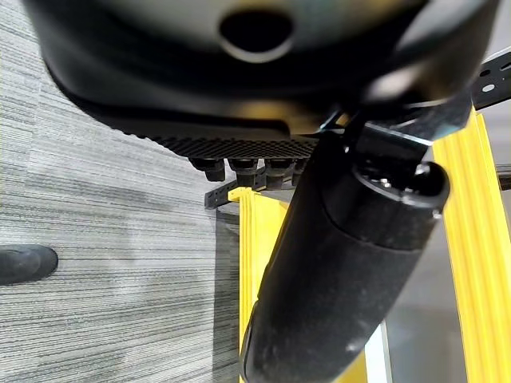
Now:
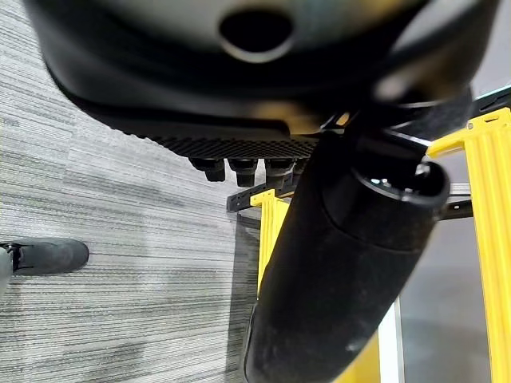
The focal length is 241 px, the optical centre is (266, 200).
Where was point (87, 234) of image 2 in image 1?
[55, 239]
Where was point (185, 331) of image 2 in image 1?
[168, 333]
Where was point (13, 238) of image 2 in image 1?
out of view
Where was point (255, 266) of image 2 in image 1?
[236, 262]
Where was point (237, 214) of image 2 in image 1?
[216, 210]
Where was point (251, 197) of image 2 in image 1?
[229, 192]
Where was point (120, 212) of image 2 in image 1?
[90, 214]
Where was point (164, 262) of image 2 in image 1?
[141, 263]
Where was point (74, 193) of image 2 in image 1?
[38, 196]
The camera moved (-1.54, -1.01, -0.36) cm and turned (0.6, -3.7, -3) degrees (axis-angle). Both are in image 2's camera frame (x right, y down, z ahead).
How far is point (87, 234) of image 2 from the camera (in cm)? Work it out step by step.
In image 1: (55, 239)
Lens distortion: small
With the camera's turn undone = (55, 239) rotated by (-0.6, 3.7, 3) degrees = (79, 229)
Parallax in x = 79 - 87 = -8 px, too small to triangulate
Depth by eye ≈ 50.0 cm
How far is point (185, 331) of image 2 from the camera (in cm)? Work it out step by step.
In image 1: (168, 333)
Lens distortion: small
With the camera's turn undone = (168, 333) rotated by (-0.6, 3.7, 3) degrees = (179, 328)
Parallax in x = 179 - 185 = -6 px, too small to triangulate
Depth by eye ≈ 60.2 cm
